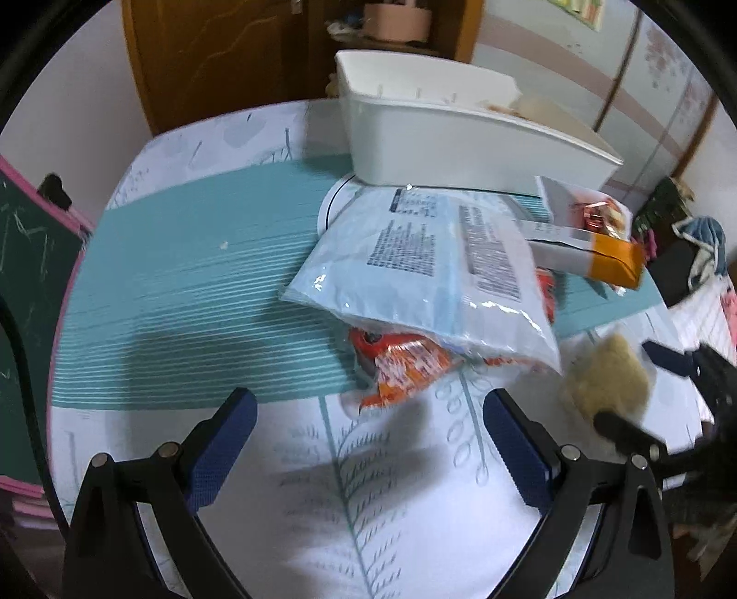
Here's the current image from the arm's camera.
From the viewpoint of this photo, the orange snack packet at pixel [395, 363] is 0.129 m away.
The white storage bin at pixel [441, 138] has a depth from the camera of 0.181 m.
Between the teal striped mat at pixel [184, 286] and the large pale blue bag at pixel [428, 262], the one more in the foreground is the large pale blue bag.
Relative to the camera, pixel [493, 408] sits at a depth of 0.100 m.
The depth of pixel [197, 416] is 0.134 m.
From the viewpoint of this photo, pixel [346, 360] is 0.157 m away.
